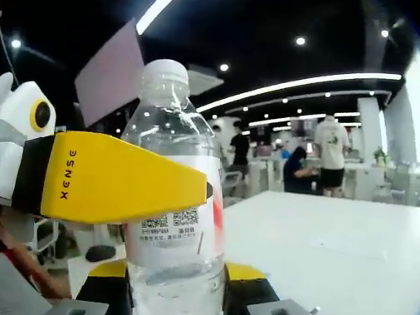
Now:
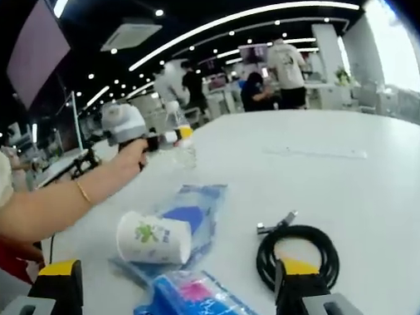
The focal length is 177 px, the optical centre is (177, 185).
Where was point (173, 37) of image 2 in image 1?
[231, 94]
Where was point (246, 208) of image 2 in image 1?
[280, 296]
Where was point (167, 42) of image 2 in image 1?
[224, 98]
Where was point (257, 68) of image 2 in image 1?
[303, 142]
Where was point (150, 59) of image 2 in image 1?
[205, 111]
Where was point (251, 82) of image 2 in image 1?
[296, 157]
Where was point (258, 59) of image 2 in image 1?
[306, 133]
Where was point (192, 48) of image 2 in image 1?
[245, 109]
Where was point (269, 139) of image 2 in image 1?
[307, 229]
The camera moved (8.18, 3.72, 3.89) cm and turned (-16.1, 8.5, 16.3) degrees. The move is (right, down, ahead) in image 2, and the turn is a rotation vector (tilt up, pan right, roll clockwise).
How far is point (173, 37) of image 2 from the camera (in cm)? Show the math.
Match in image 1: (231, 94)
Lens distortion: too large to triangulate
Depth by eye: about 308.0 cm
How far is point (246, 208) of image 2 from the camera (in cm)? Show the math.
Match in image 1: (280, 296)
Lens distortion: too large to triangulate
Depth by eye: about 27.3 cm
